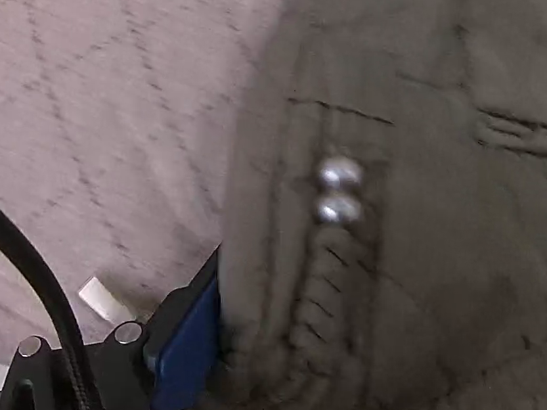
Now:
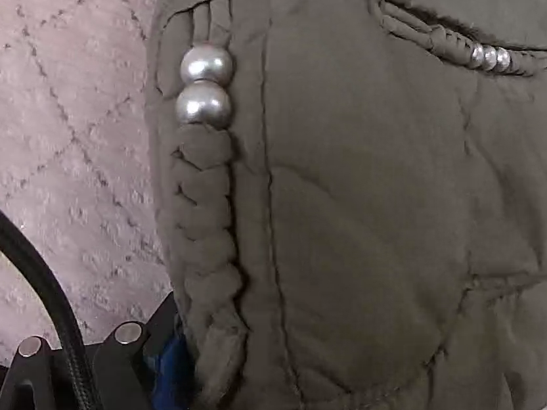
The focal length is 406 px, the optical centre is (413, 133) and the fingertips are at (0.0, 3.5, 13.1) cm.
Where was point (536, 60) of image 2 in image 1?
out of view
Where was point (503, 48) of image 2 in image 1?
out of view
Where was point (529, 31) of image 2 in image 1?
out of view
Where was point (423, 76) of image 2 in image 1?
[525, 178]
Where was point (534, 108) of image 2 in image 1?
out of view
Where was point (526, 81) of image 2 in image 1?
out of view
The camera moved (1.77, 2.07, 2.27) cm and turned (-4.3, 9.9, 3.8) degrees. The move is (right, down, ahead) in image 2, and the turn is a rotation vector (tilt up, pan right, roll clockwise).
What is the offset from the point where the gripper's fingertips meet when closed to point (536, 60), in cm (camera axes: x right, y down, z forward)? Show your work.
In image 1: out of view, so can't triangulate
Depth by eye ~ 20.0 cm
Right of the camera ~ 6.4 cm
Down from the camera ~ -3.8 cm
Offset = (right, down, depth) - fingertips = (6.4, -3.8, 20.0) - (0.0, 3.5, 13.1) = (6.4, -7.3, 6.9) cm
Would the fingertips close on that exact spot? no
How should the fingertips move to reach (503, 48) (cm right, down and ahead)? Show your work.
In image 1: out of view, so can't triangulate
Depth by eye ~ 18.2 cm
Right of the camera ~ 4.2 cm
Down from the camera ~ -3.9 cm
Offset = (right, down, depth) - fingertips = (4.2, -3.9, 18.2) - (0.0, 3.5, 13.1) = (4.2, -7.4, 5.1) cm
Would the fingertips close on that exact spot? no
